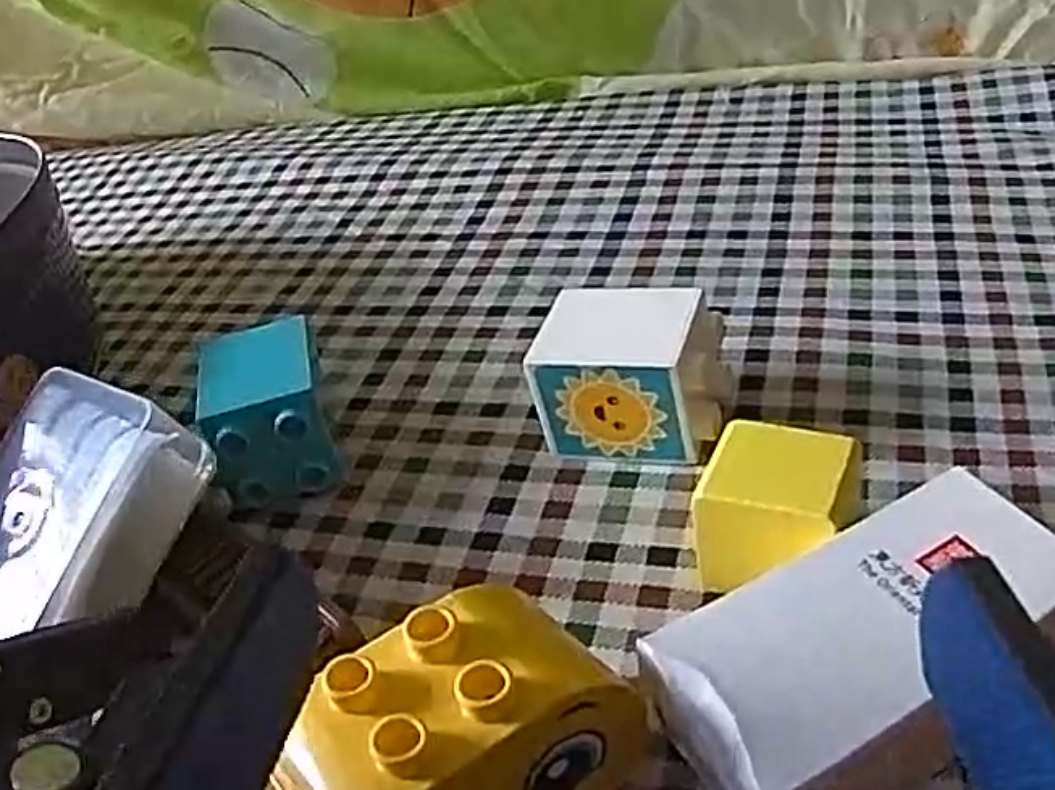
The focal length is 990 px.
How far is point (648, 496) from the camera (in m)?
0.23
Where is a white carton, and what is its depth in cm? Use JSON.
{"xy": [863, 648], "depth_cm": 15.6}
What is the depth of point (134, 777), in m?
0.07
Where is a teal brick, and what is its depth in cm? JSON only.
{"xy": [272, 398], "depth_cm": 23.2}
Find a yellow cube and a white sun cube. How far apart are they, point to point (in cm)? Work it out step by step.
Yellow cube: at (774, 487), depth ≈ 19.0 cm
White sun cube: at (621, 390), depth ≈ 23.0 cm
Gap across the image ≈ 3.4 cm
Depth gap = 23.0 − 19.0 = 4.0 cm
Straight-line distance = √(gap across the image² + depth gap²) = √(3.4² + 4.0²) = 5.2 cm
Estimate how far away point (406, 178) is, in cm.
40.4
